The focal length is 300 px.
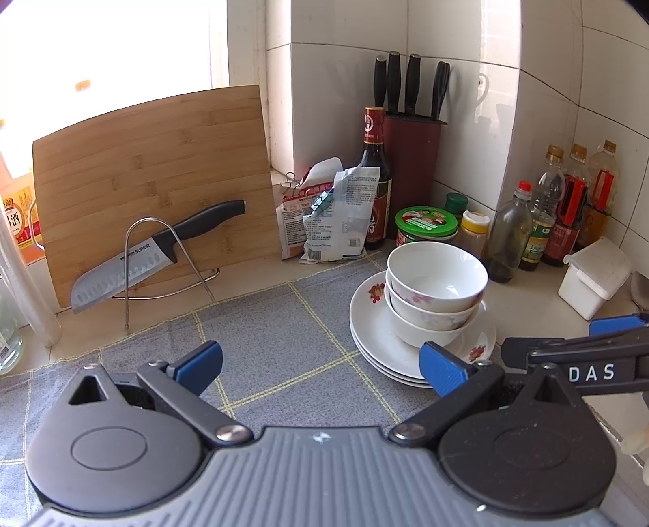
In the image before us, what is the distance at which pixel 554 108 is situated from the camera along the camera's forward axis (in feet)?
1.242

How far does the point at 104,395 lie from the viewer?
62 millimetres

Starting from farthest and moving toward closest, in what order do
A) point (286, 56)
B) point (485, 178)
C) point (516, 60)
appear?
point (485, 178)
point (286, 56)
point (516, 60)

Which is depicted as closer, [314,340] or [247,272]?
[314,340]

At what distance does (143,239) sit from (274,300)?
7.81 inches

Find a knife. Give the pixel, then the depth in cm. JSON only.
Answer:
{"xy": [153, 251], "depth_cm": 34.9}

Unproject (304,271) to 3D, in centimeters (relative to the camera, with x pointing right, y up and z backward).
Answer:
(-2.7, 0.2, -47.6)

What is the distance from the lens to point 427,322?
0.269 metres

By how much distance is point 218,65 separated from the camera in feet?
1.462

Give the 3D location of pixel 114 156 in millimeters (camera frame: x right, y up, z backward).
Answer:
(-271, 153, -307)

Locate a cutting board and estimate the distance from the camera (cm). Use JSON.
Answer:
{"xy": [153, 178], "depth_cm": 33.7}

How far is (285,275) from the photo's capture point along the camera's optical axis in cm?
46.6

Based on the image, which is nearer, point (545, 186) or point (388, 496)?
point (388, 496)

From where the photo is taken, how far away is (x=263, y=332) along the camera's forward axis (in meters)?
0.372

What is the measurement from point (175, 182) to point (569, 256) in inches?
24.27

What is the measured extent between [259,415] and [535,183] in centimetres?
56.2

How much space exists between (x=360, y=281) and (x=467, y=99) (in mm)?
362

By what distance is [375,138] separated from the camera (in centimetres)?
42.6

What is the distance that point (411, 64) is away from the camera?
428 millimetres
